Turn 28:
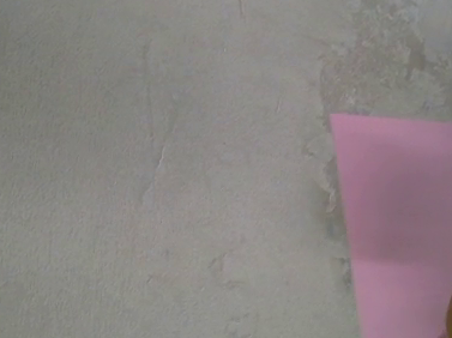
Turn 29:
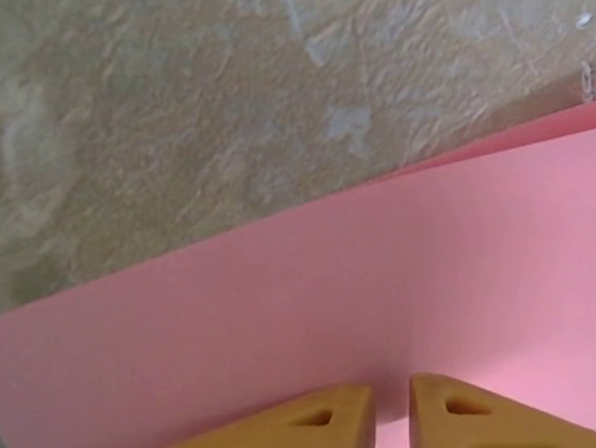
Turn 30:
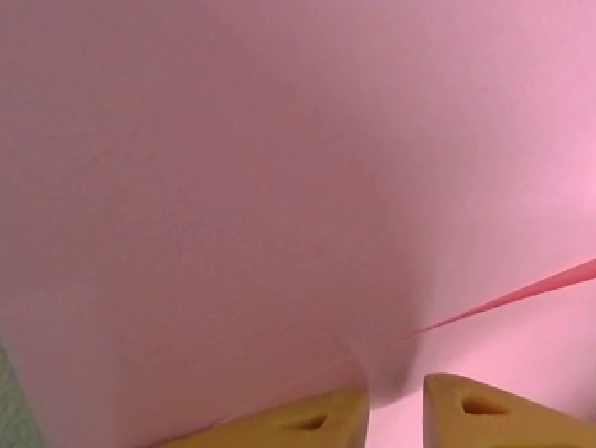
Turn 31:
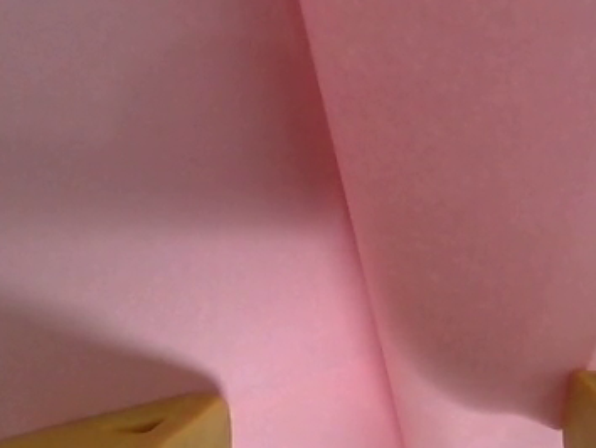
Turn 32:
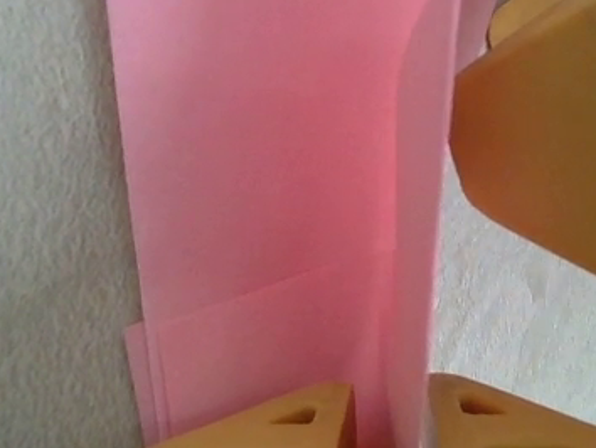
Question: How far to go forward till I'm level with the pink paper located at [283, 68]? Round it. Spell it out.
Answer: two centimetres

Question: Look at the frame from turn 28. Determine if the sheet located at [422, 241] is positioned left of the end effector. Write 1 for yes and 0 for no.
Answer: 0

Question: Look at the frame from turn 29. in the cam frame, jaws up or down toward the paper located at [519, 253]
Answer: up

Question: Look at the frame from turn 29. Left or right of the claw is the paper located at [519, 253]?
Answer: right

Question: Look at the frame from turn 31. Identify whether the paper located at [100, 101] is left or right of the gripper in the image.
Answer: left

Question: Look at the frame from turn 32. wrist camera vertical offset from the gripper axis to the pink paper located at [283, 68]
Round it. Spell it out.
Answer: four centimetres up

